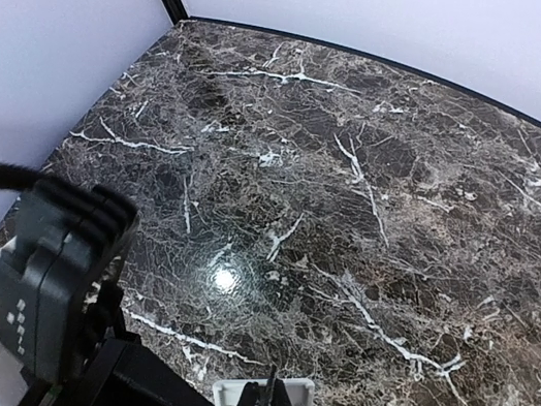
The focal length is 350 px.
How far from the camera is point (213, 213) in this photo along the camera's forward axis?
17.39 inches

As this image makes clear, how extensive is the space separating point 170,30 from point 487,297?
749 mm

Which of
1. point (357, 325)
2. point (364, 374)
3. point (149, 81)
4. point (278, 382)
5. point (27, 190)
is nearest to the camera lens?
point (27, 190)

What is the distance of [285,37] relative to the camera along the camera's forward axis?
58.7cm

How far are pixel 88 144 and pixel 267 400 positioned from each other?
600 mm

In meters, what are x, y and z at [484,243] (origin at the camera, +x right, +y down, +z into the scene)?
(0.247, 0.044, 0.355)

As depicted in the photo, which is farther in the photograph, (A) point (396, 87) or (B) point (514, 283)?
(A) point (396, 87)

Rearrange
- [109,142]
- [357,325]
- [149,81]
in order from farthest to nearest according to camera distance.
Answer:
[149,81]
[109,142]
[357,325]

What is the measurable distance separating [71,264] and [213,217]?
37.7 cm

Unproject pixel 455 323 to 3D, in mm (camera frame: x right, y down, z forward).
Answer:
(195, 125, 322)

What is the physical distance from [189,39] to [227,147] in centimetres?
31.6

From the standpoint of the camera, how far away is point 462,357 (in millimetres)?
304

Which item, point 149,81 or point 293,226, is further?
point 149,81

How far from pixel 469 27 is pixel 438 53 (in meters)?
0.073

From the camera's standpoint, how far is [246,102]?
0.525m

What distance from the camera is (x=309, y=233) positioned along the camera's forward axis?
1.325 ft

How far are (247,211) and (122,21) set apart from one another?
1.721 ft

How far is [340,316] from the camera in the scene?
352mm

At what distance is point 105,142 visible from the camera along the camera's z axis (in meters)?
0.551

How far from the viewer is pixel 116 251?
0.254ft

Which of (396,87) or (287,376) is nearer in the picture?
(287,376)

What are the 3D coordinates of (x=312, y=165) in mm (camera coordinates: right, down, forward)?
(53, -47, 448)

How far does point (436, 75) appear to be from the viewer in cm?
49.7
